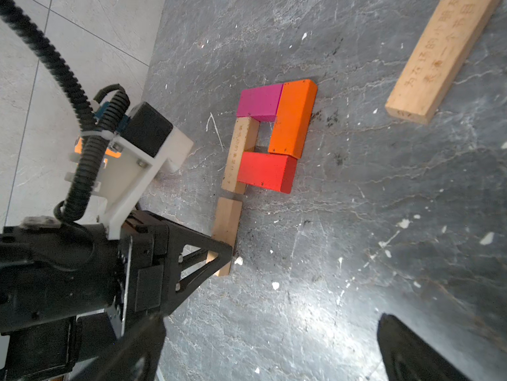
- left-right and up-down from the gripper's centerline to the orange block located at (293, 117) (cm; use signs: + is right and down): (1.5, -6.0)
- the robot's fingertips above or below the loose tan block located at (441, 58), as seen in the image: below
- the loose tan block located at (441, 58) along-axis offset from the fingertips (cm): 8.2
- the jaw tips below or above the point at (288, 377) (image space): above
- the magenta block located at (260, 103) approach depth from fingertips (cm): 17.6
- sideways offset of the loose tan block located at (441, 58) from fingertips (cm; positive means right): 9.4
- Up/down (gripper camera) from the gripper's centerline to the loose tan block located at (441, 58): up
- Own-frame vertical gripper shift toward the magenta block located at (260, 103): up
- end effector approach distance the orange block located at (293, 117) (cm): 13.8
